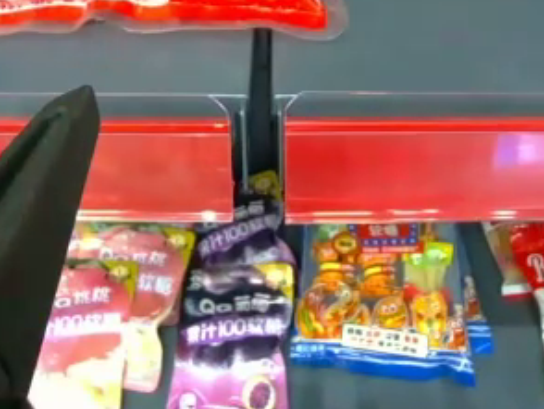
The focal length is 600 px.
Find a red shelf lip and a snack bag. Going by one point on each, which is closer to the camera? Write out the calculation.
Red shelf lip: pixel (378, 171), depth ≈ 22.3 cm
Snack bag: pixel (383, 309), depth ≈ 56.5 cm
Comparison: 22.3 < 56.5
Closer to the camera: red shelf lip
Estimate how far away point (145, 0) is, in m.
0.249
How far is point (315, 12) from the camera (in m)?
0.250
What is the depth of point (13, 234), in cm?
8.5
